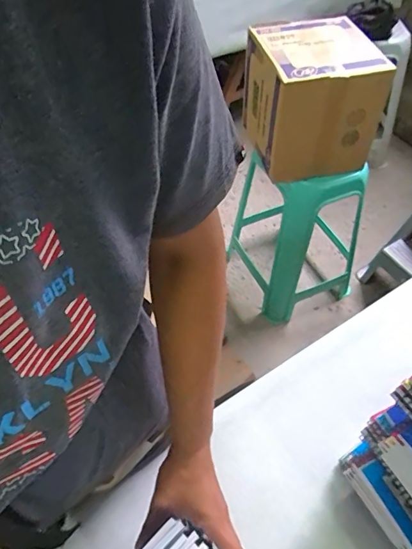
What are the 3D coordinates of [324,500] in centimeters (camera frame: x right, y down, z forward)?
(14.4, 27.3, 52.2)

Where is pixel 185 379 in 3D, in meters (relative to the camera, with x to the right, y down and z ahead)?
(-0.019, 0.098, 0.400)

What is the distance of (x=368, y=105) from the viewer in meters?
1.047

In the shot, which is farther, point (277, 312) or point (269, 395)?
point (277, 312)

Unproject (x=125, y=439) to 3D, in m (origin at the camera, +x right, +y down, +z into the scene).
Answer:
(-0.080, 0.164, 0.428)

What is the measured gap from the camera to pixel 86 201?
0.708 feet

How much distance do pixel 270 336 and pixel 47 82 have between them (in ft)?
4.965

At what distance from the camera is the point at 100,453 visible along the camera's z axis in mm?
389

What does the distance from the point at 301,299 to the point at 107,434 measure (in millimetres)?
1430

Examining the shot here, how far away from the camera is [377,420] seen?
1.384ft

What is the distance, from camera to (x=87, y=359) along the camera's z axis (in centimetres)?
25.9

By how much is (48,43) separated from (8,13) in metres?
0.018

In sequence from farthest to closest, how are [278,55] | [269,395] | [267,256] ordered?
[267,256] > [278,55] > [269,395]

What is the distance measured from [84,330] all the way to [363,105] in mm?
1018

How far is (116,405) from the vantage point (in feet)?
1.277

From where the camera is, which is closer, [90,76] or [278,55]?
[90,76]

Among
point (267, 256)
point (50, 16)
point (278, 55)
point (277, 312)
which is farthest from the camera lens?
point (267, 256)

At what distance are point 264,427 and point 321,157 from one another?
829 millimetres

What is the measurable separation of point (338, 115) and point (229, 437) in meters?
0.857

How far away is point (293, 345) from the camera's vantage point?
1.584m

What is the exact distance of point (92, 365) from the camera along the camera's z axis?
0.867ft

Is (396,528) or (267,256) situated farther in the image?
(267,256)

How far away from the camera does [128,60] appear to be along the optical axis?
0.623ft
